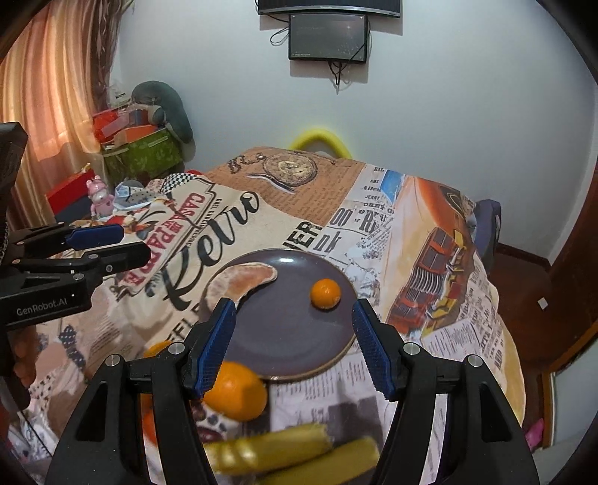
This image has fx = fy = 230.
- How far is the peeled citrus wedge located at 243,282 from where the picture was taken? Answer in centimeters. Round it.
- Approximately 28 centimeters.
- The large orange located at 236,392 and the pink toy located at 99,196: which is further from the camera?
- The pink toy is farther.
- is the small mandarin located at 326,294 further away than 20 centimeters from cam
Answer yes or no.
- Yes.
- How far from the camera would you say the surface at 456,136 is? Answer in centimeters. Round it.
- It's roughly 91 centimeters from the lens.
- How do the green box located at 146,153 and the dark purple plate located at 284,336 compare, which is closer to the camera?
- The dark purple plate, it seems.
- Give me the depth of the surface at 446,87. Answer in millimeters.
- 768 millimeters from the camera.
